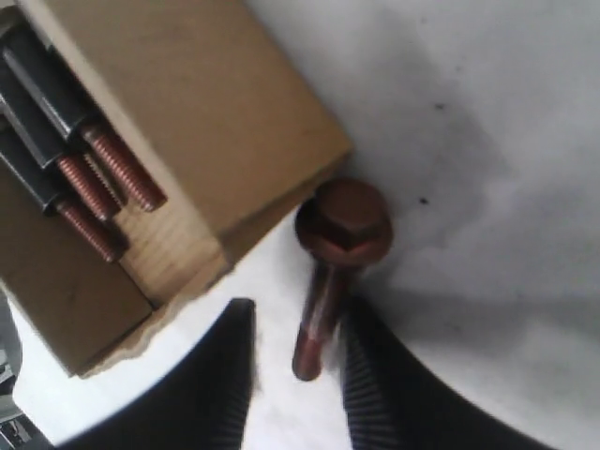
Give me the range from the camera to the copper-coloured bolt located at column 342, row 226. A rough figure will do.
9 cm.
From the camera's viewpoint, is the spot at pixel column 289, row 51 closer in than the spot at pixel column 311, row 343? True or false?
True.
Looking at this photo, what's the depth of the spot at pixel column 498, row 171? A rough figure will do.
8 cm.
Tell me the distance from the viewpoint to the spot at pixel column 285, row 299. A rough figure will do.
14 cm.
